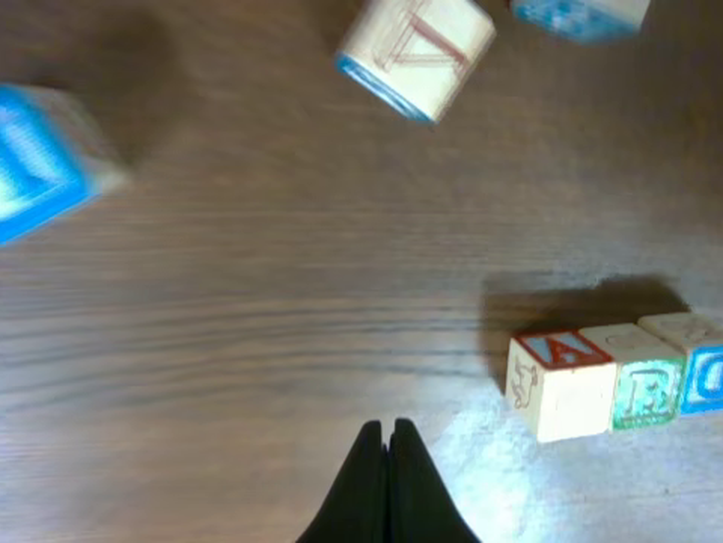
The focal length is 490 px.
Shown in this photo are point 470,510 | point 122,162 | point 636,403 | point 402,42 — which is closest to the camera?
point 402,42

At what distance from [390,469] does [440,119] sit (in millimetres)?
130

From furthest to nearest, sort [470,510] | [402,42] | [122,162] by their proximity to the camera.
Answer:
[470,510]
[122,162]
[402,42]

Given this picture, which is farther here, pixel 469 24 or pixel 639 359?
pixel 639 359

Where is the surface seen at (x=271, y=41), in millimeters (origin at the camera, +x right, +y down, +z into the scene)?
(-28, -72, 155)

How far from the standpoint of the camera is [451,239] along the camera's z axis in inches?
7.21

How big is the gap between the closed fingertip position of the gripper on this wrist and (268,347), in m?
0.098

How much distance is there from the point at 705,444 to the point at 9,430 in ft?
1.014

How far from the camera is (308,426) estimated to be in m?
0.198

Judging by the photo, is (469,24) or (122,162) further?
(122,162)

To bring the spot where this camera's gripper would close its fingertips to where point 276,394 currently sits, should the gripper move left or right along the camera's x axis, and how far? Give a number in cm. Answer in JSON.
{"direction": "left", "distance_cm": 3.8}

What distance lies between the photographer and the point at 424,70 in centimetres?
13.3

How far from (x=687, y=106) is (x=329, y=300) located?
0.519 ft

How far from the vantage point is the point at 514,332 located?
0.200 metres

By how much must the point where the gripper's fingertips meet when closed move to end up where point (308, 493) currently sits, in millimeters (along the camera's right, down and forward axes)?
(-28, 60, 113)

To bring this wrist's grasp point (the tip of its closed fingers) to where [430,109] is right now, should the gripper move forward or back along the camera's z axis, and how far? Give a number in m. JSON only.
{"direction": "forward", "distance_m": 0.043}

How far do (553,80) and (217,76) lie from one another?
0.115 meters

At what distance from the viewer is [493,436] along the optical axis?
0.703 feet

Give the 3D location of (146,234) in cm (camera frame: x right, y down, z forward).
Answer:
(-7.1, -1.2, 16.6)

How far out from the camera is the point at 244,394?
0.189m

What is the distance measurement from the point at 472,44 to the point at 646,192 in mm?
107

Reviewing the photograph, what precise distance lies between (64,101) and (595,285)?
19.9 cm

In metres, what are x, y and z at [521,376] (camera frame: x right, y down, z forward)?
(0.064, 0.042, 0.190)

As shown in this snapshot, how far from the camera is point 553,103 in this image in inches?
6.84

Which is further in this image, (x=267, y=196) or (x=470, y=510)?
(x=470, y=510)

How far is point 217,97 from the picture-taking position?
0.157 meters

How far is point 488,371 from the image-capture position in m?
0.204
